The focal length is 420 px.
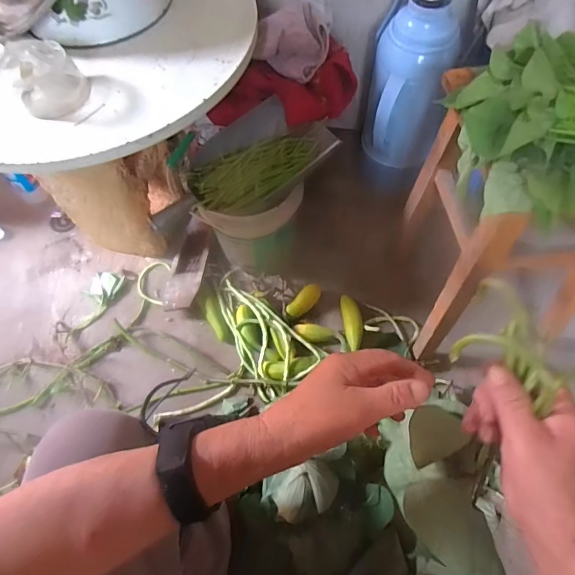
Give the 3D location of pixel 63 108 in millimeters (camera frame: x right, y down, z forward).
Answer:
(-313, -247, 592)

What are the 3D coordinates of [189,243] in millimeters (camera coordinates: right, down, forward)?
(-225, -99, 964)

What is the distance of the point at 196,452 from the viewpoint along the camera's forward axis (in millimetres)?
282

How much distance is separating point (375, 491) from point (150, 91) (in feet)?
2.166

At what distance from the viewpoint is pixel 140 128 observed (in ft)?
1.865

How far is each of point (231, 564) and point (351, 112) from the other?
3.206 feet

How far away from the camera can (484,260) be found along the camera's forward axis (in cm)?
54.7

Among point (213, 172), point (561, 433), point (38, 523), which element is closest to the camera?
point (38, 523)

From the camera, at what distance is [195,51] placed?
652 mm

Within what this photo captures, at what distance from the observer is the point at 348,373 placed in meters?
0.309

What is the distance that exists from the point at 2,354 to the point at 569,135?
3.366 feet

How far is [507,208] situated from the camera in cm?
44.4

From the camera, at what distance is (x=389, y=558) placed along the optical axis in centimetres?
59.7

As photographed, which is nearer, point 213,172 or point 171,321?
point 213,172

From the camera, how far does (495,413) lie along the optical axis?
0.301m

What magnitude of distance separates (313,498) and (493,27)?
812mm

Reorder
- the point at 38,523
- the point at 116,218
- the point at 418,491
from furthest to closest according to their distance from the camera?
the point at 116,218
the point at 418,491
the point at 38,523

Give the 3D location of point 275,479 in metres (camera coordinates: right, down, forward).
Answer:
(-0.019, 0.300, 0.640)

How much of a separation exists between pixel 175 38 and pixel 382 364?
0.622 meters

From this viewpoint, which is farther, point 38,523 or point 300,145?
point 300,145

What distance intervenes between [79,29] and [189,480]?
26.75 inches

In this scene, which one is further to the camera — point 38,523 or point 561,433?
point 561,433

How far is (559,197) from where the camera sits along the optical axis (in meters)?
0.432
